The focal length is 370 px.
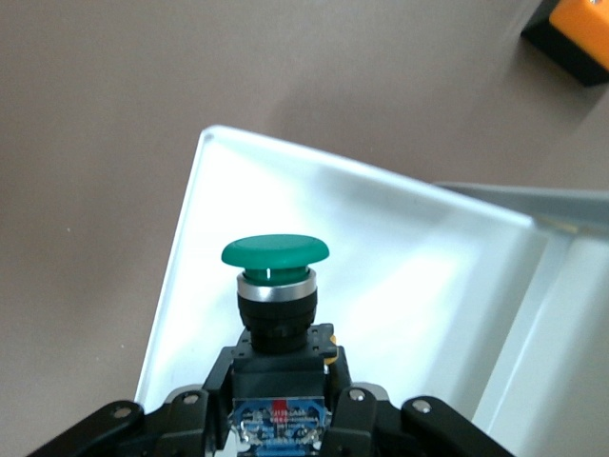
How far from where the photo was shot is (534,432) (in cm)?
20.8

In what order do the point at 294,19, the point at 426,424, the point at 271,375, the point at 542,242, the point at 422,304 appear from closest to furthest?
the point at 426,424, the point at 271,375, the point at 542,242, the point at 422,304, the point at 294,19

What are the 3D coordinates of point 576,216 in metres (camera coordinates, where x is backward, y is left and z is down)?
(-0.176, -0.130, -0.006)

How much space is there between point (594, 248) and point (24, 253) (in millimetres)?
395

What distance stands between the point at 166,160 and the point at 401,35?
0.688ft

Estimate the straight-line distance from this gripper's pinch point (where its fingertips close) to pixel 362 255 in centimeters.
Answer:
10.6

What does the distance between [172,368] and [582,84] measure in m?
0.382

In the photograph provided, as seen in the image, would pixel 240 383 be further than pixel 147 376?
No

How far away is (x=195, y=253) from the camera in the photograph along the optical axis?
226 mm

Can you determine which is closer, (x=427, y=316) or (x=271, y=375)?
(x=271, y=375)

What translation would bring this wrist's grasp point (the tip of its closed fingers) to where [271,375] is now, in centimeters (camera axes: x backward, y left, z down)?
(3.6, 0.1, -0.9)

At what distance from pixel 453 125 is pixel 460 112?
0.036 feet

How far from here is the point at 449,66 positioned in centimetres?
29.4

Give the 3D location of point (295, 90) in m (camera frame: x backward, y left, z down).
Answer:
(-0.290, 0.009, -0.110)

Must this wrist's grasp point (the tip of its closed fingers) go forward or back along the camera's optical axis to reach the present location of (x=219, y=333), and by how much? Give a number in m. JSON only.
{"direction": "forward", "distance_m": 0.072}

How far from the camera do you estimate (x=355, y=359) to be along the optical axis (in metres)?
0.255

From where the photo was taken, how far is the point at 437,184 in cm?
30.8

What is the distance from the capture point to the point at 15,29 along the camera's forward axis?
0.269 metres

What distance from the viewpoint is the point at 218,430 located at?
0.123 metres

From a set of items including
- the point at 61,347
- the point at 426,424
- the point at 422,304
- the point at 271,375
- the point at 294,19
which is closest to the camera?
the point at 426,424

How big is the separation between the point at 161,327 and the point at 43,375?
7.13 inches

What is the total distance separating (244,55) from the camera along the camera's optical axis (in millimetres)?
283

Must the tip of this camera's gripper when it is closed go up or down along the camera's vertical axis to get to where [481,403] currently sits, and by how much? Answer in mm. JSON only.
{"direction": "down", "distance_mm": 58}

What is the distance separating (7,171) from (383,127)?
0.989 feet

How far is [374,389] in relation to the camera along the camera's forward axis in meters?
0.123

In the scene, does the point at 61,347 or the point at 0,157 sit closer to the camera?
the point at 0,157

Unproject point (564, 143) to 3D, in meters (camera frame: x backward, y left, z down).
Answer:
(-0.311, -0.220, -0.074)
